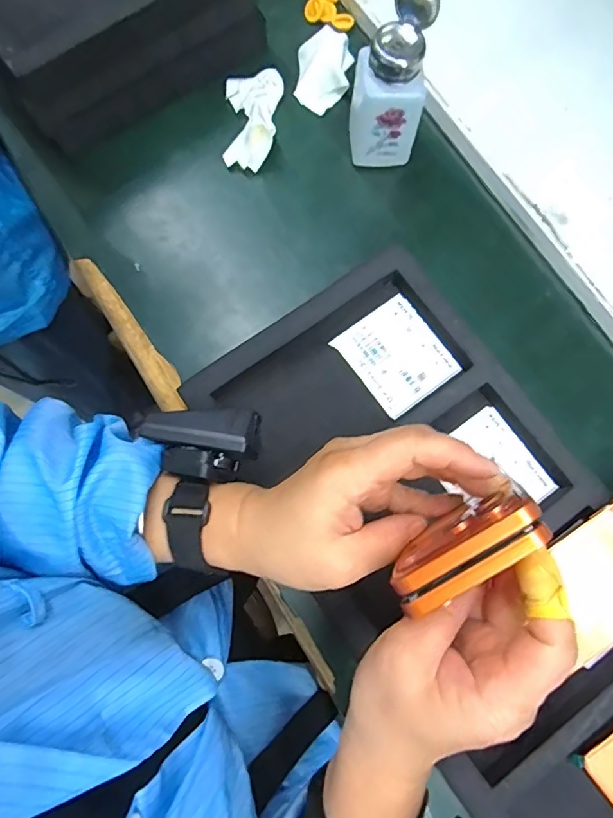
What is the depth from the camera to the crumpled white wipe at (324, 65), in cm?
47.0
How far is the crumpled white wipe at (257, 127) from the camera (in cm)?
45.1
